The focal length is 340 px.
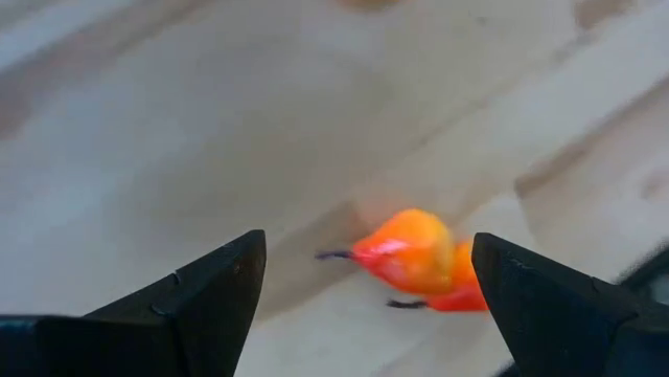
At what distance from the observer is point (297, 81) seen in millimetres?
120

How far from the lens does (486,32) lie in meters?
0.14

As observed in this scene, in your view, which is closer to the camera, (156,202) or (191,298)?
(191,298)

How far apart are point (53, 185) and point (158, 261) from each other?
40 millimetres

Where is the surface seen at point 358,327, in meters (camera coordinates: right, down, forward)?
(0.010, 0.061, 0.151)

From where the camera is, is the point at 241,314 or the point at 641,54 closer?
the point at 241,314

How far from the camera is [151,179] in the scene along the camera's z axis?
115mm

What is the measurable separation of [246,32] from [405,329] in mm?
141

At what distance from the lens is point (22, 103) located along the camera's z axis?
0.10m

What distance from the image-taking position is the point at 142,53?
10.6cm

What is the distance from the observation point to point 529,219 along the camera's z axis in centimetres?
16.4

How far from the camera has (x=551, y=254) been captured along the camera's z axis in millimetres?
174

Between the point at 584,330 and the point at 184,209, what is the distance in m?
0.12

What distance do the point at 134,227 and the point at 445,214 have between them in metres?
0.12

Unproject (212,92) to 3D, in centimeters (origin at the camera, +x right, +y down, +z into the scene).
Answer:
(-4.2, -3.3, 11.4)

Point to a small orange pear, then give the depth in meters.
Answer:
(412, 251), 0.121 meters

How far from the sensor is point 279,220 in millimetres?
130

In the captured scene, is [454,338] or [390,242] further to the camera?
[454,338]
